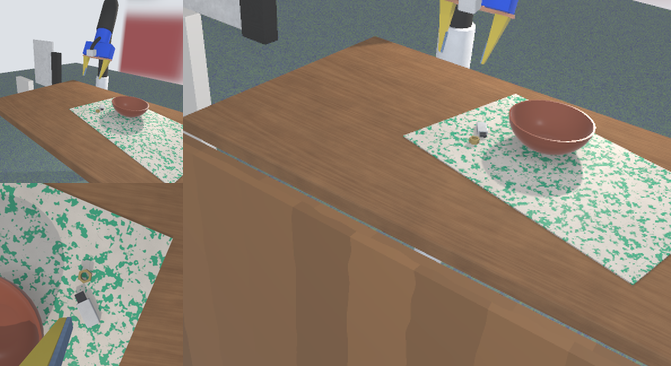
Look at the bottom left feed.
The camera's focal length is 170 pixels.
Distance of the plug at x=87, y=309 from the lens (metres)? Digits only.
0.227
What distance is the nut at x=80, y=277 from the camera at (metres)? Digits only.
0.227
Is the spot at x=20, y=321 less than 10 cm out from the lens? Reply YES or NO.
NO
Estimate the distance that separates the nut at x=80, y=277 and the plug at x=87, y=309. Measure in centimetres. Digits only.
4.2
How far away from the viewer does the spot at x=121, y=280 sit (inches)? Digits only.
8.9
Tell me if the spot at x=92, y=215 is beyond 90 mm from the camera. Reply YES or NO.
YES
